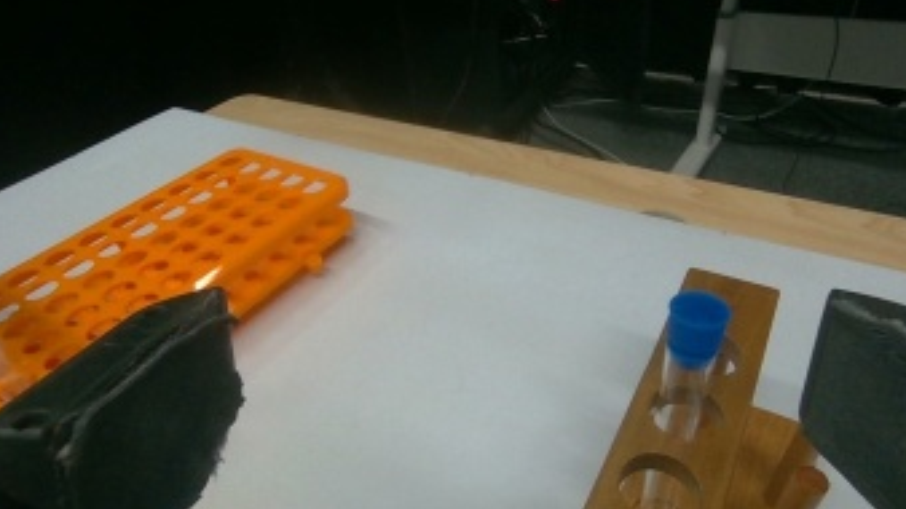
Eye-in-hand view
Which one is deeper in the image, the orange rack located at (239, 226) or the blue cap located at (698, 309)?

The orange rack.

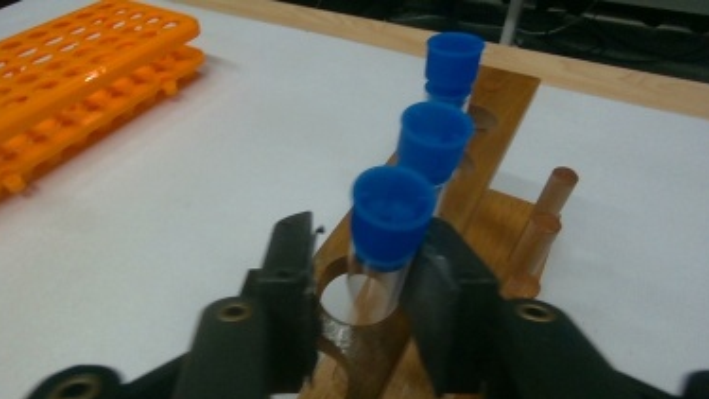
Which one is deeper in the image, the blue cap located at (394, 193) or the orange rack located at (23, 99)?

The orange rack.

